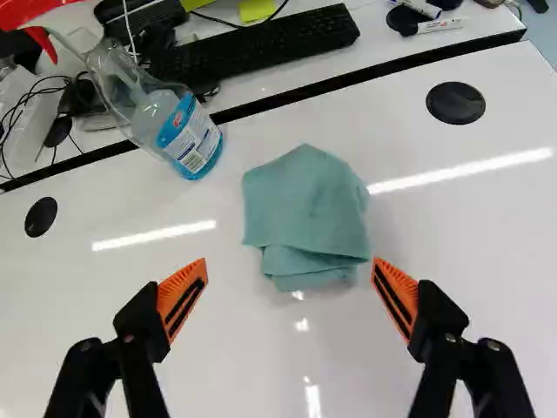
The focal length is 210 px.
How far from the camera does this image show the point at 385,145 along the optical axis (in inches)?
13.49

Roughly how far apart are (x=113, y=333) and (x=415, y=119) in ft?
1.996

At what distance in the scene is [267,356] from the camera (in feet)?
0.923

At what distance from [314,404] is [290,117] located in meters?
0.443

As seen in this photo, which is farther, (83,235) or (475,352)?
(83,235)

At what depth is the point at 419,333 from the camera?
0.114 metres

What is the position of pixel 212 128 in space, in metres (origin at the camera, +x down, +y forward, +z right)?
(-0.148, 0.353, -0.127)

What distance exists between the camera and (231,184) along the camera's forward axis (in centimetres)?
37.1

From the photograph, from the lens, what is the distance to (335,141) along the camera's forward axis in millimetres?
361

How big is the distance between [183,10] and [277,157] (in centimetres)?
50.2

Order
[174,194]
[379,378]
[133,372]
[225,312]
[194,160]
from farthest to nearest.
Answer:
[174,194]
[194,160]
[225,312]
[379,378]
[133,372]

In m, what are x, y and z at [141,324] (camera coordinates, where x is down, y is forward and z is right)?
(0.057, 0.107, -0.076)

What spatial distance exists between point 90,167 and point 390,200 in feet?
1.981

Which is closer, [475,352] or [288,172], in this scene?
[475,352]

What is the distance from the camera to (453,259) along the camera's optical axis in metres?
0.278

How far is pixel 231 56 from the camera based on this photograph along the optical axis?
16.38 inches

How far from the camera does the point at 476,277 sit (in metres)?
0.267

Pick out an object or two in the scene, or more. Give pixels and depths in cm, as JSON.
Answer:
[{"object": "smooth white rectangular table", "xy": [473, 222], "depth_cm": 28.7}, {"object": "crumpled green cloth towel", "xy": [304, 210], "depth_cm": 27.4}]
